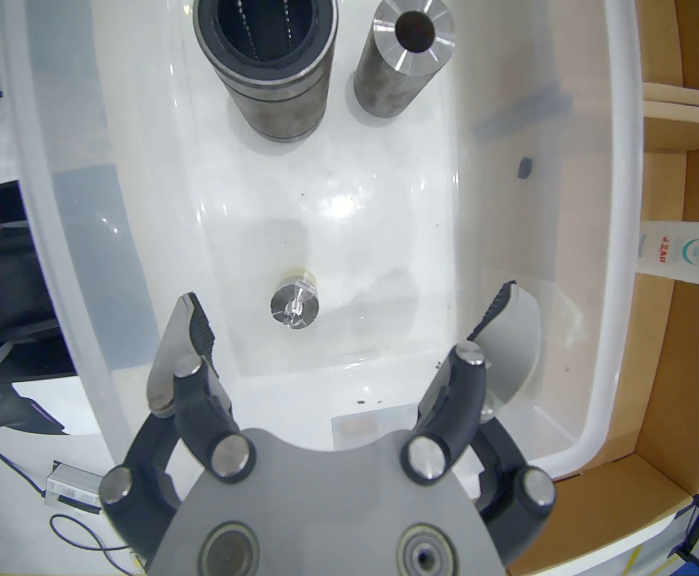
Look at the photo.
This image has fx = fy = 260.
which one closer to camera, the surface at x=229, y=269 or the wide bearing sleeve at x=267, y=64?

The wide bearing sleeve at x=267, y=64.

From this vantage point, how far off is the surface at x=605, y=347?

0.098 m.

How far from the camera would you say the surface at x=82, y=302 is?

0.077 m.

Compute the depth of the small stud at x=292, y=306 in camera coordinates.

0.133 m.

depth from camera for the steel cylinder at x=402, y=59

0.109 m.

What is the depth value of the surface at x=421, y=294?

0.189 m.

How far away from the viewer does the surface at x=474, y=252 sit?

0.172 m.

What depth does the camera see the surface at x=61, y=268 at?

0.073 m.

